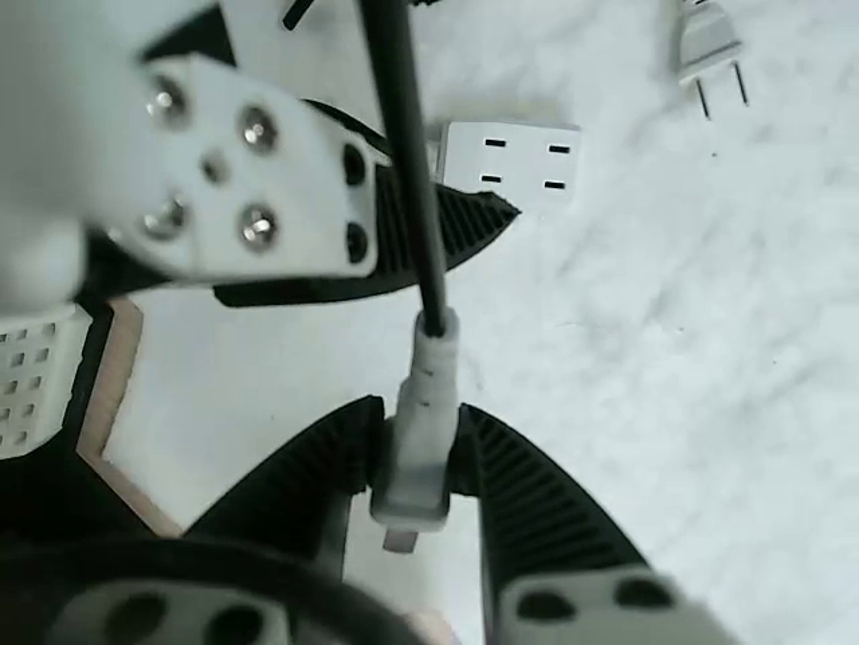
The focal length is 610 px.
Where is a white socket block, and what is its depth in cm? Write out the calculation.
Position in the image: (510, 160)
Edge pixels: (440, 162), (578, 169)
Apparent size = sqrt((578 - 440)^2 + (169 - 162)^2) = 138 px
Real size: about 5.0 cm
Distance = focal length * real size / apparent size = 610 * 5.0 / 138 = 22.1 cm
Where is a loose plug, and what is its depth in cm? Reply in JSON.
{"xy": [705, 40], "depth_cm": 20.2}
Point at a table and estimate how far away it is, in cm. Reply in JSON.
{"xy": [752, 337], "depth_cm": 23.1}
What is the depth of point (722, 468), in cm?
24.3
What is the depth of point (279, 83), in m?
0.215
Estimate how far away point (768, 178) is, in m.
0.217
